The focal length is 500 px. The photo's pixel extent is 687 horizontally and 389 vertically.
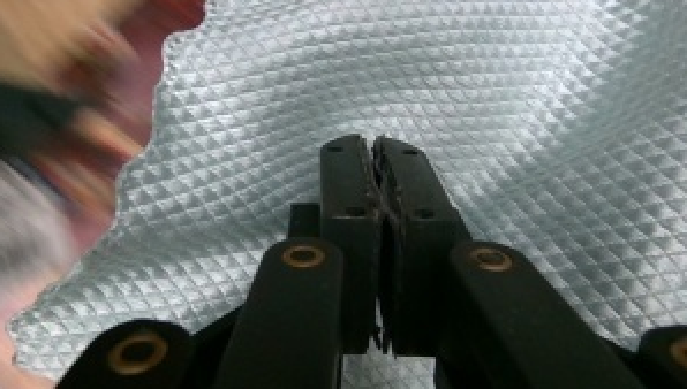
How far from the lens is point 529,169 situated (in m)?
0.102

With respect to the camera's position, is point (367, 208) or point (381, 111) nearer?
point (367, 208)

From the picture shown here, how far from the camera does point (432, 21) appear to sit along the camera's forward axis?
0.102m

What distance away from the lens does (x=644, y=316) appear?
0.090 m

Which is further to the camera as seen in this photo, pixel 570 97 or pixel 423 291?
pixel 570 97

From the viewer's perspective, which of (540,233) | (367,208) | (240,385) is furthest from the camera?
(540,233)

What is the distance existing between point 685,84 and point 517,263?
0.063 metres

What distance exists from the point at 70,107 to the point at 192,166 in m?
0.027

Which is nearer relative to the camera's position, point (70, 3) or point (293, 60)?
point (293, 60)

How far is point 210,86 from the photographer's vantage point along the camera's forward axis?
99 mm

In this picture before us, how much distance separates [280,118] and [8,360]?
80mm

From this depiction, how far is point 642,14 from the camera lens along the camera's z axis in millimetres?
105

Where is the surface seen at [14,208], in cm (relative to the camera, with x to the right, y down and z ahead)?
(-7.6, 0.3, 11.2)

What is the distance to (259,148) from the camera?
0.324 ft

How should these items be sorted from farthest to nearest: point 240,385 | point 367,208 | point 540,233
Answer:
point 540,233
point 367,208
point 240,385

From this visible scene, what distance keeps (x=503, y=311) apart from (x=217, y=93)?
2.68 inches

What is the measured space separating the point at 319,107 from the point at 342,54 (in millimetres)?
12

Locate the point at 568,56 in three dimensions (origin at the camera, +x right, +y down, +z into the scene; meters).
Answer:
(0.048, -0.030, 0.107)

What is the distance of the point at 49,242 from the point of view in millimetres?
111

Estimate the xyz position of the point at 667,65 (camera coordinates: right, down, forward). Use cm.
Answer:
(6.5, -2.6, 10.1)

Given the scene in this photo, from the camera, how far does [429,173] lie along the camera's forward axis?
0.271ft

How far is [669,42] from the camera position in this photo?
102 mm

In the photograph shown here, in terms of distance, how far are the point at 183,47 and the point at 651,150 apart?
0.318 feet
